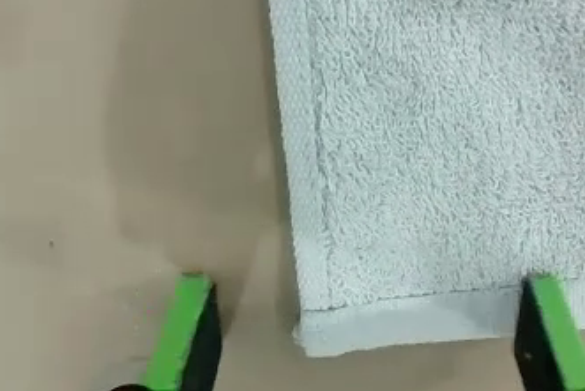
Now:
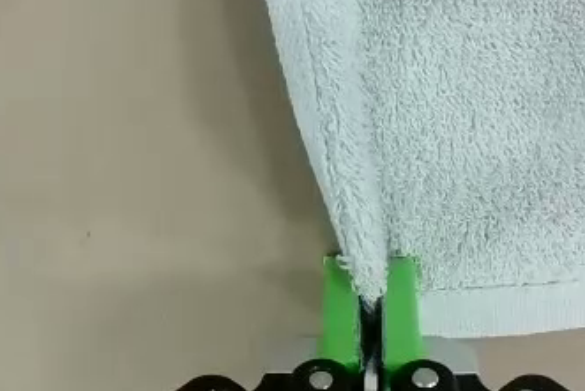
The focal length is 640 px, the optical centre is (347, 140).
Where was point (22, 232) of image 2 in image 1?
out of view
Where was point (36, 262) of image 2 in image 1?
[4, 285]
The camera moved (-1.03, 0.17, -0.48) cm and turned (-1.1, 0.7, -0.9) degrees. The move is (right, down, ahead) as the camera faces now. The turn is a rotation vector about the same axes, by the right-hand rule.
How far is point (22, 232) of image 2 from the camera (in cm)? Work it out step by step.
In image 1: out of view, so can't triangulate
Estimated depth ≈ 14.8 cm
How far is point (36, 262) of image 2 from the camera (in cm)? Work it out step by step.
In image 1: (4, 285)
Lens distortion: too large to triangulate
Estimated depth ≈ 15.2 cm
